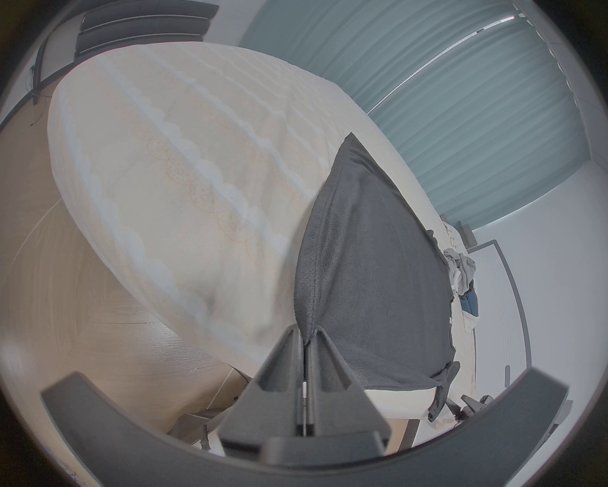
Between the spot at (x=260, y=358) and the spot at (x=297, y=231), the one that comes first in depth is the spot at (x=260, y=358).
From the camera's viewpoint, the closer of the spot at (x=340, y=305) and the spot at (x=204, y=334) is the spot at (x=204, y=334).
The z-distance from the camera to the spot at (x=393, y=321) is 17.7 centimeters.
The range from the camera to the spot at (x=446, y=289) is 39.4 centimeters.
The image puts the spot at (x=432, y=249) at a depth of 41.4 centimeters.
The spot at (x=297, y=231) and the spot at (x=260, y=358) are 10.4 centimeters apart.
